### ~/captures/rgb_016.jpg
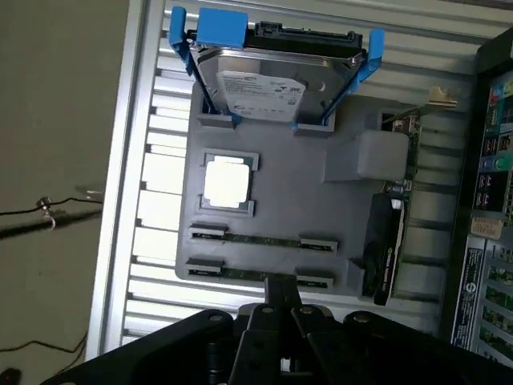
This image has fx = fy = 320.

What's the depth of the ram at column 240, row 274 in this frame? about 326 mm
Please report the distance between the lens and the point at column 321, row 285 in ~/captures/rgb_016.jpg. about 312 mm
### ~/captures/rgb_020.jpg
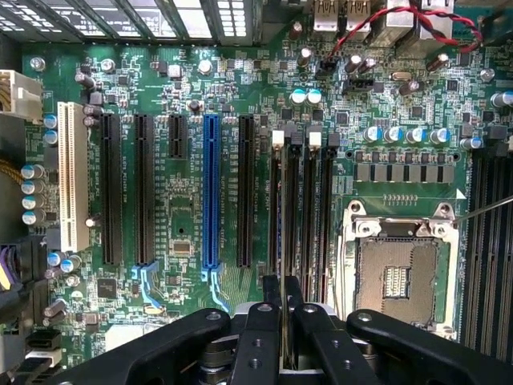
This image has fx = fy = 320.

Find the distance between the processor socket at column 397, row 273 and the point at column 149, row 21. about 205 mm
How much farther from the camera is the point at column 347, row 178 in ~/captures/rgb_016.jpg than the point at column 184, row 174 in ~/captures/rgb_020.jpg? 37 mm
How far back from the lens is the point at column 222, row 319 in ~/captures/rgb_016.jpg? about 103 mm
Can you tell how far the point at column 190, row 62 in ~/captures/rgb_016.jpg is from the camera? about 198 mm
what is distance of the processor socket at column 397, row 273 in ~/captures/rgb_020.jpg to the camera about 197 mm
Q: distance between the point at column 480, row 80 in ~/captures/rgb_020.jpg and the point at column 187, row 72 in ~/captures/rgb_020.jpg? about 178 mm
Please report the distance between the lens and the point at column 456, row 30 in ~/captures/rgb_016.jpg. about 326 mm
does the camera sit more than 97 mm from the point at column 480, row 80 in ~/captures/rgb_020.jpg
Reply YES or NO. YES
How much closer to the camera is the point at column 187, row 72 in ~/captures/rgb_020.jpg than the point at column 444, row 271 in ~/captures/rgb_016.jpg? 138 mm
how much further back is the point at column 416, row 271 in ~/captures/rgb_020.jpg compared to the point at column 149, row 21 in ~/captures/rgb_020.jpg about 30 mm
